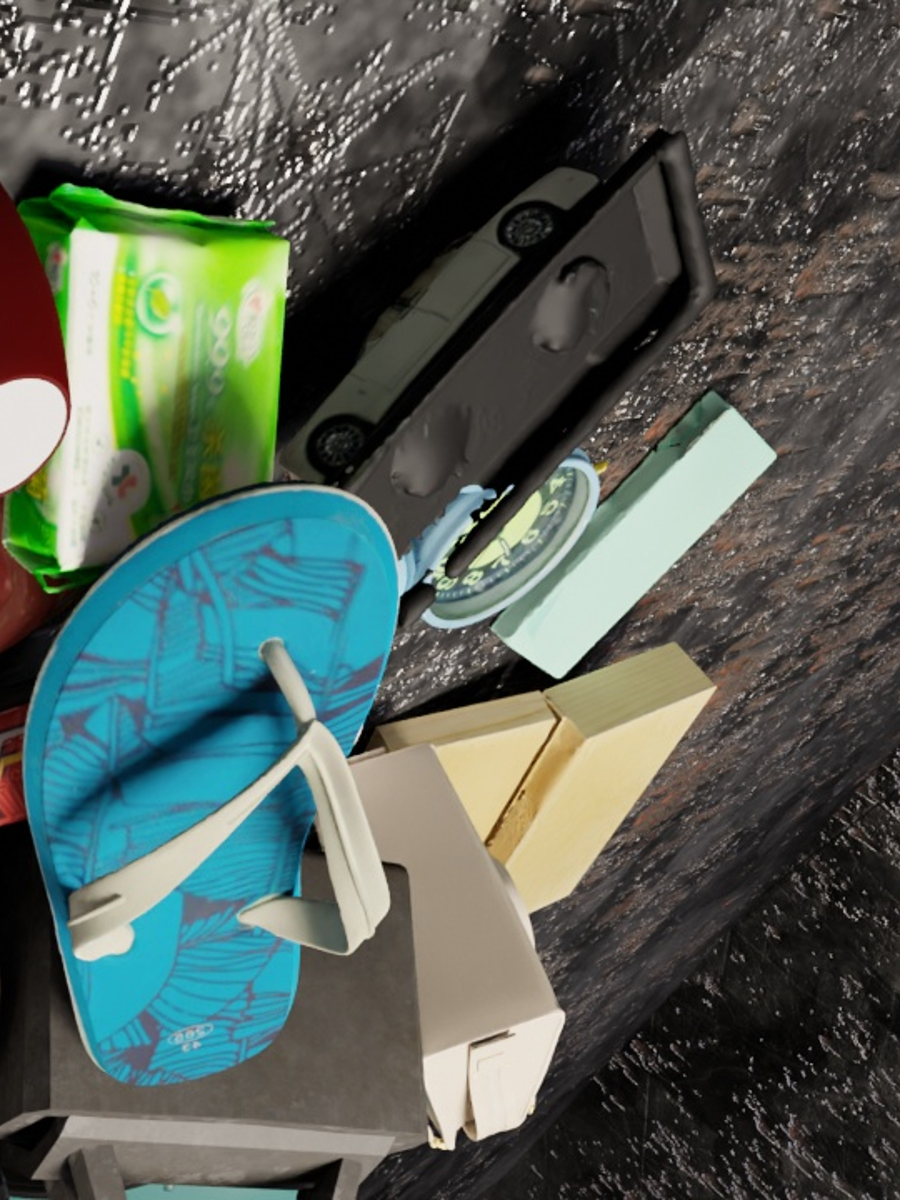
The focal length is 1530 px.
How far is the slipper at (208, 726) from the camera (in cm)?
50.7
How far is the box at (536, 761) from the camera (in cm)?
102.7
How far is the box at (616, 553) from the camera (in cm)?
92.3
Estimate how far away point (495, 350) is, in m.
0.54
